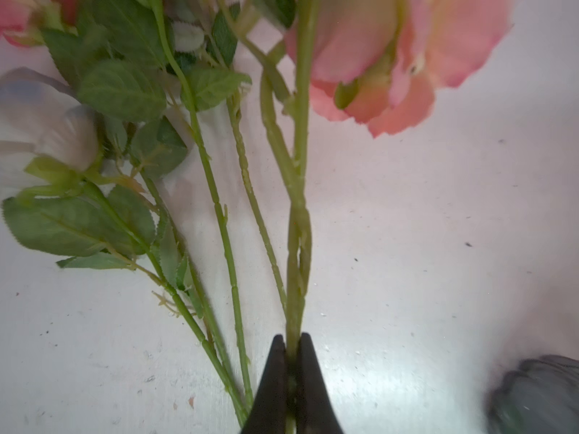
Query: How far from the camera would you say the spot at [573, 250] is?
Result: The depth is 0.200 metres.
Query: Is the spot at [422, 37] less than 0.2 metres from the camera? (yes/no)
Result: yes
Query: I'd like the distance from the camera to the spot at [405, 290].
Result: Depth: 0.192 metres.
Query: Of the two, the spot at [536, 361] and the spot at [18, 126], which one is farther back?
Result: My answer is the spot at [536, 361].
